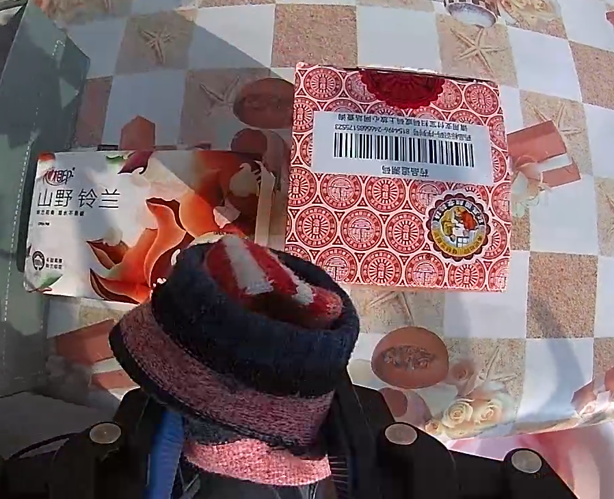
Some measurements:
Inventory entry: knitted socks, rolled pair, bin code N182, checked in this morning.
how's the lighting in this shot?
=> bright sunlight with strong shadows
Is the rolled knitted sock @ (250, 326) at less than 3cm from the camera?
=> nope
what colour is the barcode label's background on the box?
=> white
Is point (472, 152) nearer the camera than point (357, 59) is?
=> yep
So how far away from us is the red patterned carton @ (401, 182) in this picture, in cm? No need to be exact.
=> 14cm
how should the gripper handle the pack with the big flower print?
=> Grip it gently across its sides so the soft pack doesn't get crushed.
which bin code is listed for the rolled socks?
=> N182
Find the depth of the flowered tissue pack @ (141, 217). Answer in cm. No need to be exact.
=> 22cm
